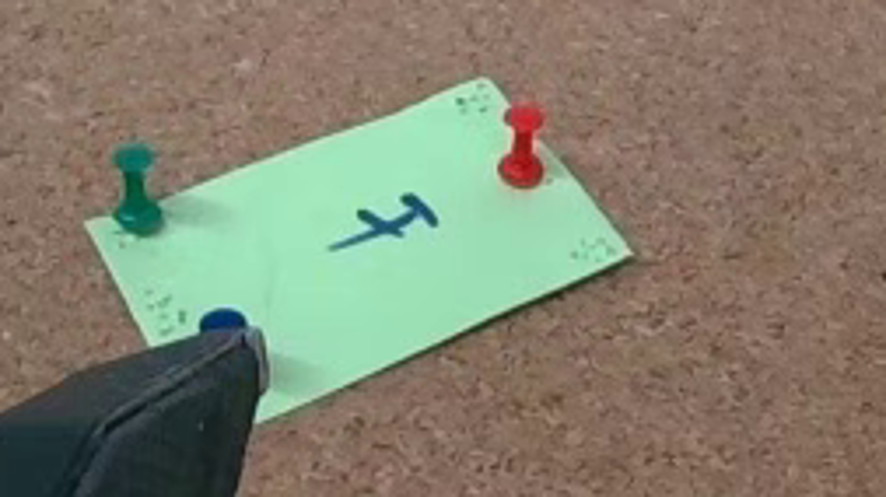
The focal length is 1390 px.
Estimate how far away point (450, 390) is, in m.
0.20
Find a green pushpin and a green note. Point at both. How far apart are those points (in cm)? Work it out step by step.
Green pushpin: pixel (138, 211), depth ≈ 22.1 cm
Green note: pixel (369, 239), depth ≈ 22.3 cm
Difference across the image ≈ 3.7 cm
Depth difference = 22.3 - 22.1 = 0.2 cm
Distance = √(difference across the image² + depth difference²) = √(3.7² + 0.2²) = 3.7 cm
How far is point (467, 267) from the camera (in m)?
0.22
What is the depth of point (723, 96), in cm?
25.3
